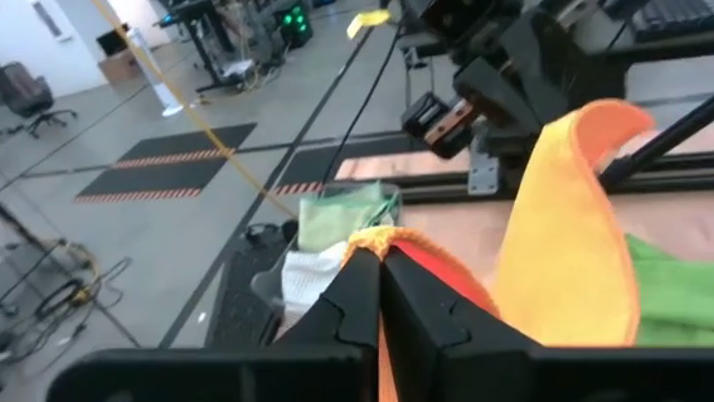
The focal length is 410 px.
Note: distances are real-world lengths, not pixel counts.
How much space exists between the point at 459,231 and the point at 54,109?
6576 mm

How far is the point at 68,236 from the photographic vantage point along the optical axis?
286.5 centimetres

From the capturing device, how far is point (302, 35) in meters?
4.723

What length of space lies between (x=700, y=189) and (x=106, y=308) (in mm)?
2486

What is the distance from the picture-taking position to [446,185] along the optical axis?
0.782m

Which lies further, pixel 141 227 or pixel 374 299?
pixel 141 227

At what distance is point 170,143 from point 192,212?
132.5cm

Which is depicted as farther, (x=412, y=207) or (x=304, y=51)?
(x=304, y=51)

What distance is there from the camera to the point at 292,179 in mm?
2603

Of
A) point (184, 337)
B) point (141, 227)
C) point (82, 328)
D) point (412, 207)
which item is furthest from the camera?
point (141, 227)

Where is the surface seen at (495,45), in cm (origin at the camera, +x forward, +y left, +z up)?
(27.8, -9.4, 10.5)

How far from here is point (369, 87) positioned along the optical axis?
336.7 cm

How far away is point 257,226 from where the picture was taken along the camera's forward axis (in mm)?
1339

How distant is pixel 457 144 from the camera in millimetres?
335

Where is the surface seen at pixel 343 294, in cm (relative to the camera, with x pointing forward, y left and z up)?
(7.6, 0.3, -1.7)

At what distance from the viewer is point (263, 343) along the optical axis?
24.41 inches

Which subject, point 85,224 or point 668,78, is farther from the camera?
point 85,224

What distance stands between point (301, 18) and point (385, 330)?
513.2 cm

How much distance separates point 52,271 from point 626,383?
320.4 centimetres

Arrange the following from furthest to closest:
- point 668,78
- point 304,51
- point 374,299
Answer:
point 304,51 > point 668,78 > point 374,299

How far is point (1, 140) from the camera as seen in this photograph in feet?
16.443

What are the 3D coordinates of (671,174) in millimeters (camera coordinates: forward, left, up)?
(648, -491, 41)

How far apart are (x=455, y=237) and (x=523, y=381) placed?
26.52 inches
